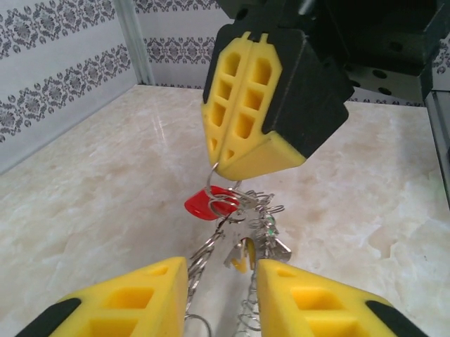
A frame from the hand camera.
left or right from the jaws to the red-tagged key: left
forward reach from the jaw tips to the red-tagged key (cm): 7.4
